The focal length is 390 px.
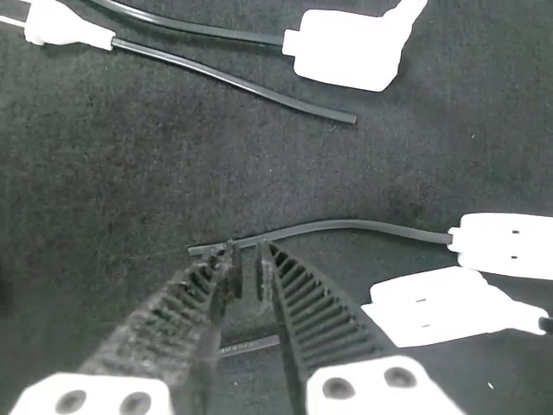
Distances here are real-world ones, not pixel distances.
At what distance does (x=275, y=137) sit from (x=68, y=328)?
5.48 inches

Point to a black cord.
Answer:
[345, 226]

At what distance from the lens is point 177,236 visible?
0.647 feet

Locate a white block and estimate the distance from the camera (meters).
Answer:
[345, 52], 0.189 meters

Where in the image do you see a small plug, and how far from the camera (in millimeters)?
(57, 25), 194 millimeters

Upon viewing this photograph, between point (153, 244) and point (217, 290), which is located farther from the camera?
point (153, 244)

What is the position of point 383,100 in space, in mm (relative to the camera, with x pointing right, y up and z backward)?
(57, 52, -202)

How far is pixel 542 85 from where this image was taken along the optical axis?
0.203 meters

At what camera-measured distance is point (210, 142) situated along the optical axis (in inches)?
7.91

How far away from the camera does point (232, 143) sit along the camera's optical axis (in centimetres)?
20.1

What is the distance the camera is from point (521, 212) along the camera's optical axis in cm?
19.8

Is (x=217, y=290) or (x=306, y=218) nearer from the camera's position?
(x=217, y=290)

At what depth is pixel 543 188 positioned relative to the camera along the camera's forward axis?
19.9cm

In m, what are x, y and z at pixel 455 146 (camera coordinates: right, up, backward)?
(0.094, 0.028, -0.200)

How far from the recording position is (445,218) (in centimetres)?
19.8

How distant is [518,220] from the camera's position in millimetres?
183

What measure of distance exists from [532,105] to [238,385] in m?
0.205

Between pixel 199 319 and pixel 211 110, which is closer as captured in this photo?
pixel 199 319

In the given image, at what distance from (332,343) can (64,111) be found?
18.3 centimetres

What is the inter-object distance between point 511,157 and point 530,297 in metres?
0.070
